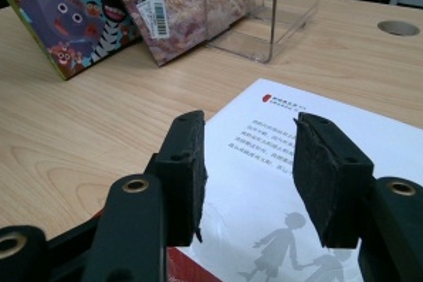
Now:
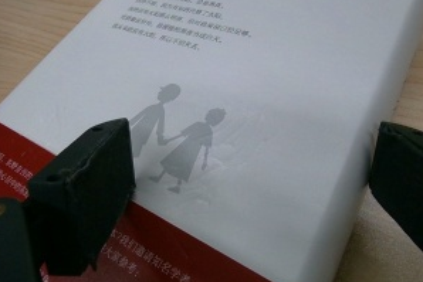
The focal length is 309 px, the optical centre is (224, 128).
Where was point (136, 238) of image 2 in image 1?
out of view
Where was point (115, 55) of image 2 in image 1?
[232, 171]
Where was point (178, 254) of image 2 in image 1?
out of view
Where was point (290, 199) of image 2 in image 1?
out of view
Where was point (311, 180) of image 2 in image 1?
out of view
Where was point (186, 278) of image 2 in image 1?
out of view
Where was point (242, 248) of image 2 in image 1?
out of view
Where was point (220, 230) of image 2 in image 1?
out of view
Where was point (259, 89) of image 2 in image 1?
hidden
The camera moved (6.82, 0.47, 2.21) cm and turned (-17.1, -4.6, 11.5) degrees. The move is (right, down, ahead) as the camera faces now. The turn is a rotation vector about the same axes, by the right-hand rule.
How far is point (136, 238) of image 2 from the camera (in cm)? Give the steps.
In image 1: out of view, so can't triangulate
Depth by eye ≈ 8.7 cm
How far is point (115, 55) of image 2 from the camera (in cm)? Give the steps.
In image 1: (232, 171)
Lens distortion: small
Without the rotation = (232, 171) rotated by (17.1, 4.6, -11.5) degrees = (256, 74)
Parallax in x = 256 − 115 = 141 px
Pixels from centre = 256 − 224 = 32 px
Depth = (focal length × move right − pixels from centre × move ahead) ÷ parallax = (309 × 6.82 − 32 × 2.21) ÷ 141 = (2107.38 − 70.72) ÷ 141 = 2036.66 ÷ 141 = 14.4 cm
